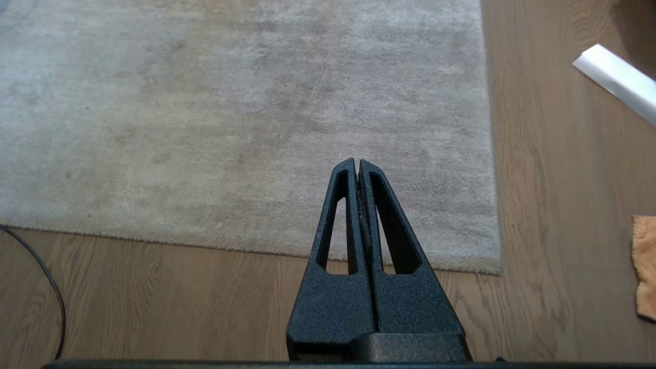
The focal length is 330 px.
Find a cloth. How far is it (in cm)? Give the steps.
Pixel: (645, 266)
Opposite edges: (643, 216), (643, 318)
Span in the image = 318 − 216 = 102 px
Actual span ≈ 22.5 cm
Depth = focal length × actual span / span in the image = 330 × 22.5 / 102 = 72.8 cm
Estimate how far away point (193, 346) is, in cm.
67.7
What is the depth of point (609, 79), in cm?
87.0
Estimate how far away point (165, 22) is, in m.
0.965
